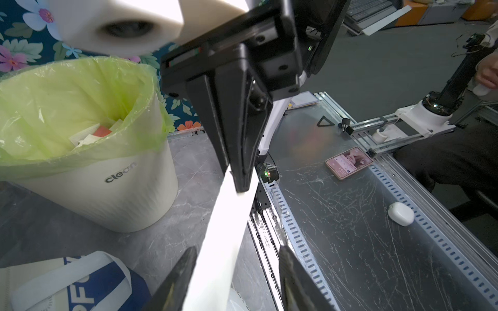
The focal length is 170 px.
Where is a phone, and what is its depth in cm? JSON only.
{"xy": [353, 160], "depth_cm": 62.3}
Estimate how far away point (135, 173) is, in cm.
31.4
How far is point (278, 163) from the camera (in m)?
0.607
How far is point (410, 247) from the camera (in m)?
0.457
